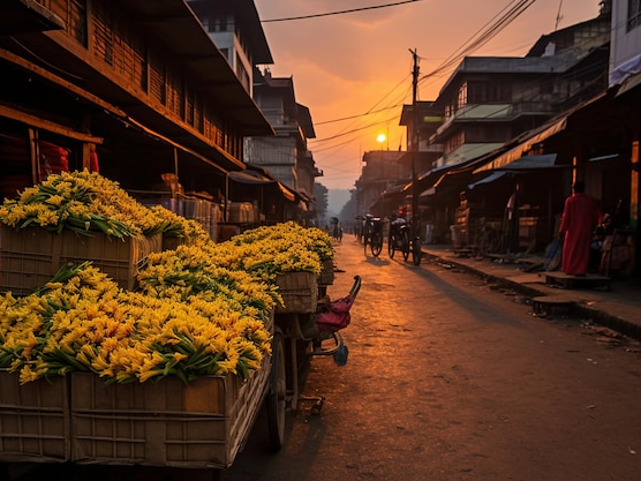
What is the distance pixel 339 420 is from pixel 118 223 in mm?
2160

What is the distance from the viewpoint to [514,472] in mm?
2664

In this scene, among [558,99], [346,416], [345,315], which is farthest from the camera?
[558,99]

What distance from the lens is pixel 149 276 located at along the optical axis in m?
2.82

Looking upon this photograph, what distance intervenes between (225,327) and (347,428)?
1.86m

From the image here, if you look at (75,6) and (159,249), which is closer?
(159,249)

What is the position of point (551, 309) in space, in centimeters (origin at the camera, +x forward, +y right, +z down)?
(726, 376, 113)

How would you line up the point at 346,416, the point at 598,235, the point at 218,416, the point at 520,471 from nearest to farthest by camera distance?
the point at 218,416, the point at 520,471, the point at 346,416, the point at 598,235

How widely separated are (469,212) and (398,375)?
622 inches

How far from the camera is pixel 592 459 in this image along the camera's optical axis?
9.14 ft

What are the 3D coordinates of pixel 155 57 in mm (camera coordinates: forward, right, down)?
(11615, -4222, -4685)

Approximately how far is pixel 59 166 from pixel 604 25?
38.2 meters

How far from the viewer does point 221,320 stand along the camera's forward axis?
1934 millimetres

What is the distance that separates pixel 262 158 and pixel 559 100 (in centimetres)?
2350

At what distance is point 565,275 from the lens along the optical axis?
9.28 meters

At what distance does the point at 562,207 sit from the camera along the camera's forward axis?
52.4 feet

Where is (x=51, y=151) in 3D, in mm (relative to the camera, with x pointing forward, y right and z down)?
(5712, -3365, -1110)

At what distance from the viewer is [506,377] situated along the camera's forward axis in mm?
4338

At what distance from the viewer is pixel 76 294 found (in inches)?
87.8

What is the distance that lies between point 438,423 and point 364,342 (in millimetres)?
2485

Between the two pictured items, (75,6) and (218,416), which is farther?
(75,6)

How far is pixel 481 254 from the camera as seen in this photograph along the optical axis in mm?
17280

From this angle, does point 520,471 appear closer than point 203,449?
No
